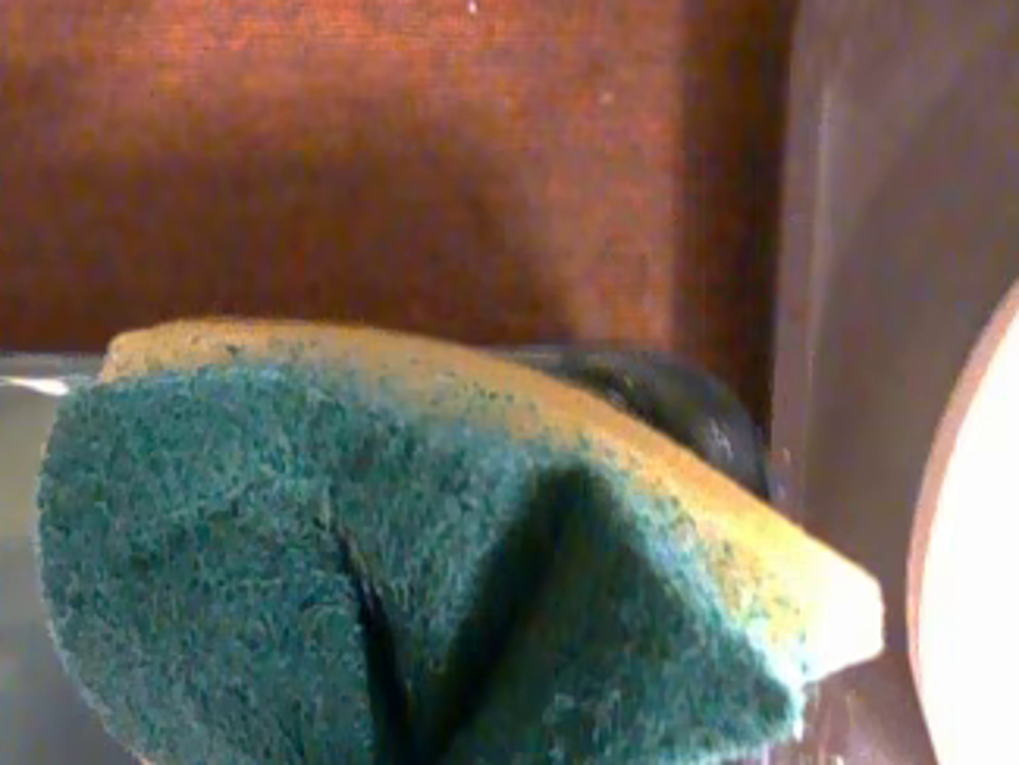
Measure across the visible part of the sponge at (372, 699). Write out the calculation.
Real size ≈ 6.4 cm
Edges: (87, 692), (798, 711)
Apparent size = √((798 − 87)² + (711 − 692)²) = 711 px
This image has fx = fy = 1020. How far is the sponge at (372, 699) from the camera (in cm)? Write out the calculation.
Distance from the camera = focal length × real size ÷ apparent size = 1020 × 6.4 ÷ 711 = 9.2 cm
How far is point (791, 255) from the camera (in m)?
0.180
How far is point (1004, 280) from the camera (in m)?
0.184
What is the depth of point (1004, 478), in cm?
18.2
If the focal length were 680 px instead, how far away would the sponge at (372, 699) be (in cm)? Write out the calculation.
Distance from the camera = focal length × real size ÷ apparent size = 680 × 6.4 ÷ 711 = 6.1 cm
